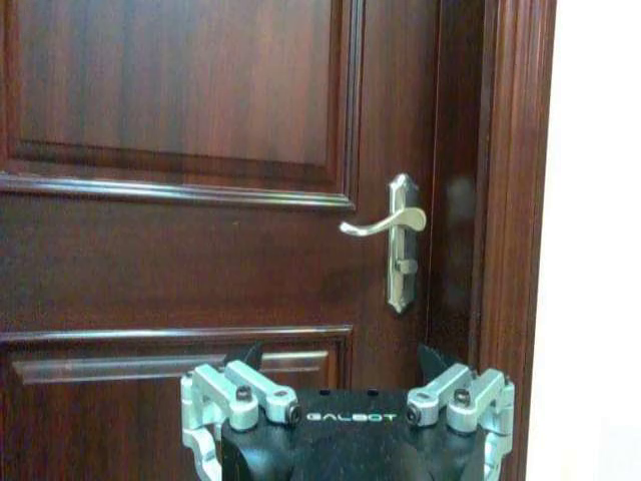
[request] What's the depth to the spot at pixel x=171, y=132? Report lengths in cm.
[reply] Approximately 40.7 cm
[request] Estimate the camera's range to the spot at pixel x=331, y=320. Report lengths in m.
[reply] Approximately 0.462 m
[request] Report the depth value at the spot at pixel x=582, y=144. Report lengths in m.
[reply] Approximately 0.426 m
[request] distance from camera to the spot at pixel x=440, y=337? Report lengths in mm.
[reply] Approximately 456 mm
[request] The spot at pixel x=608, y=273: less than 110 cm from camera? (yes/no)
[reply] Yes
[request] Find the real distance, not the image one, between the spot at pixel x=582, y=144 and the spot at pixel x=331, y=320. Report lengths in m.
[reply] Approximately 0.374 m
